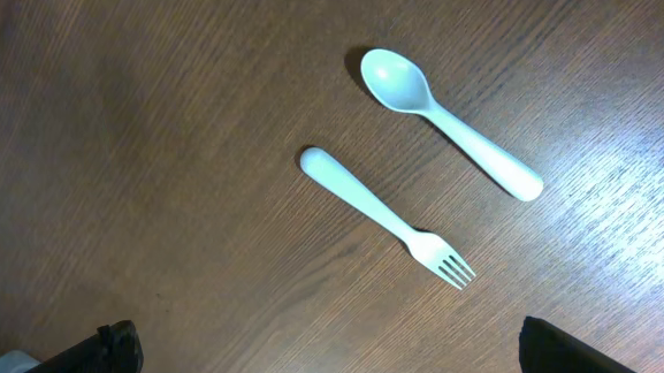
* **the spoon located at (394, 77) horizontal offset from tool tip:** Right by 50 mm
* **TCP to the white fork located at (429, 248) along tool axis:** 180 mm
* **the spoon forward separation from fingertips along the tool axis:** 201 mm
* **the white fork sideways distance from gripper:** Right by 85 mm
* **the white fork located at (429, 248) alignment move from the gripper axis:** Right by 85 mm; down by 81 mm
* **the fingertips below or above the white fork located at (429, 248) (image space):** Below
